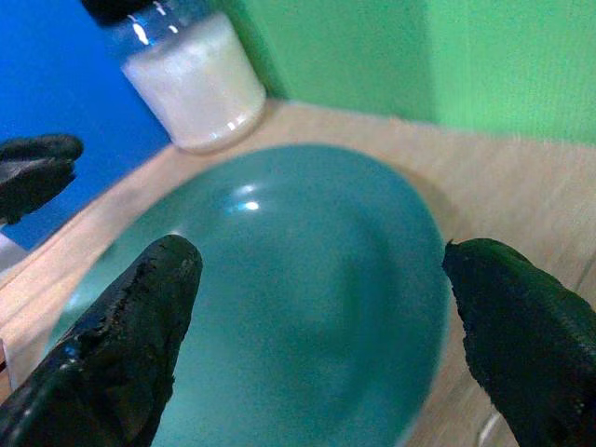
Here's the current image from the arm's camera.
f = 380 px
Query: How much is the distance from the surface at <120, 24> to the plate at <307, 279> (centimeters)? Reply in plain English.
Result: The plate at <307, 279> lies at a distance from the surface at <120, 24> of about 24.9 centimeters.
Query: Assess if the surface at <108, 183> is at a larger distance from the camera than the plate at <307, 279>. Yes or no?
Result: Yes
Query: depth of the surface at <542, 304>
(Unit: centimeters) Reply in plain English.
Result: Along the camera's viewing axis, the surface at <542, 304> is 6.6 centimeters out.
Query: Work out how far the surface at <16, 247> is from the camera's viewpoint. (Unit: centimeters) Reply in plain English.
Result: The picture puts the surface at <16, 247> at a depth of 40.2 centimeters.
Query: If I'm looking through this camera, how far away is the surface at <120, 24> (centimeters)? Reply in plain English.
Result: The surface at <120, 24> appears at a camera distance of 29.4 centimeters.
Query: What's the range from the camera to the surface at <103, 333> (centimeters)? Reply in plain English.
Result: From the lens, the surface at <103, 333> is about 6.2 centimeters away.
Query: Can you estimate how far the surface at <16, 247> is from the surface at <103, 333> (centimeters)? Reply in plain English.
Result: Going straight from the surface at <103, 333> to the surface at <16, 247> covers 43.4 centimeters.
